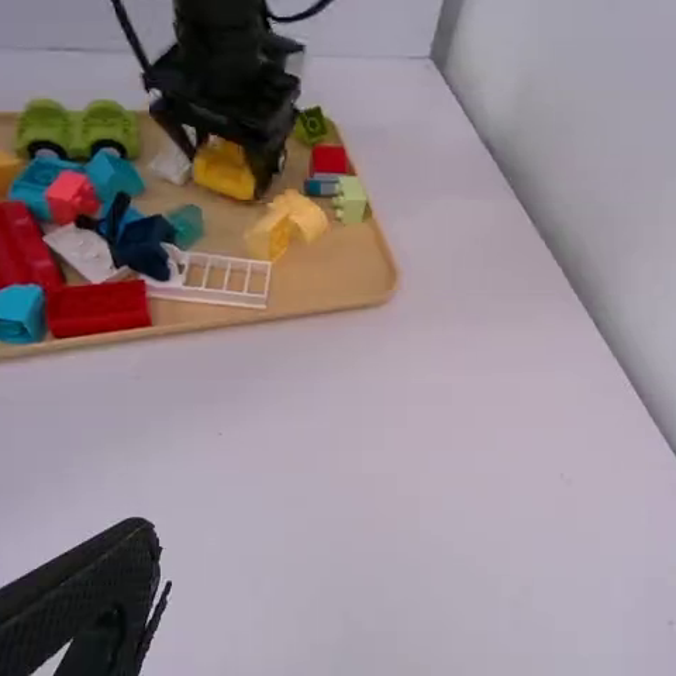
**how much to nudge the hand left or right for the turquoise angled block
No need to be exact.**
It comes to 11 in to the left.

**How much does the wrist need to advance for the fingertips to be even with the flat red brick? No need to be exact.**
About 11 in along the axis.

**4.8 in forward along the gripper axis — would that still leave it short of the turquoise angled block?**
yep

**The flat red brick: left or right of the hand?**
Left, as far as I can tell.

